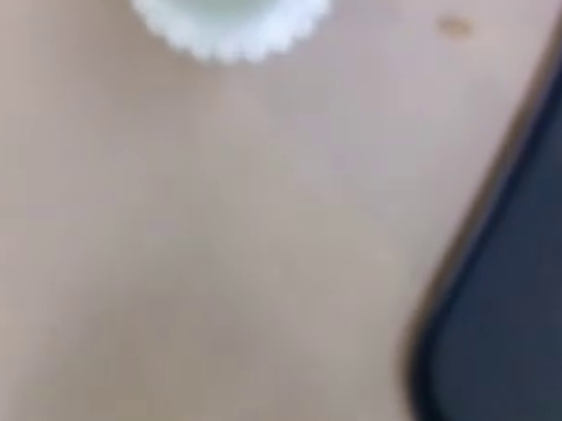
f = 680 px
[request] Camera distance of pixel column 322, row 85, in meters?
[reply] 0.297 meters.
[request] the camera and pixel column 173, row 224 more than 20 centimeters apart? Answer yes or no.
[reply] Yes.
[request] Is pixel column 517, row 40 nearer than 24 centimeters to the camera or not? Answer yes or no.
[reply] No.
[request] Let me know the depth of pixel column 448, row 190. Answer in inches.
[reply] 11.9 inches.
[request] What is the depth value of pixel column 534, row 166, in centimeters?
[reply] 29.8 centimeters.
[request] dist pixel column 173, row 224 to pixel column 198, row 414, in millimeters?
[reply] 88 millimeters.
